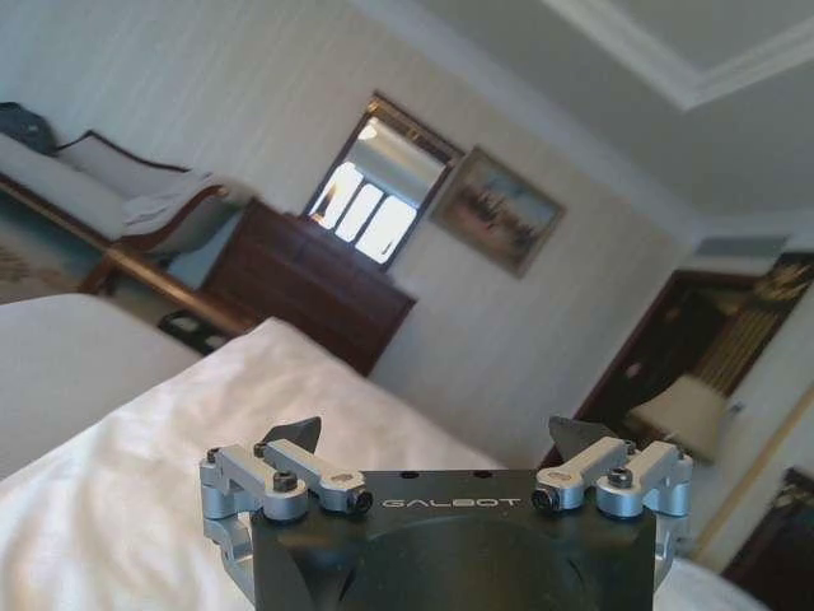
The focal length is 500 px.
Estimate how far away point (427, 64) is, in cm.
338.6
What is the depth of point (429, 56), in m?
3.381
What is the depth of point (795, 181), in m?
2.648
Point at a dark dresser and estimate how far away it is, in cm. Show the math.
Pixel: (307, 293)
Opposite edges: (228, 242), (391, 338)
Size in pixels = sqrt((391 - 228)**2 + (338 - 242)**2) = 189 px
Real size ~ 113.8 cm
Depth = focal length * real size / size in pixels = 500 * 113.8 / 189 = 301.1 cm
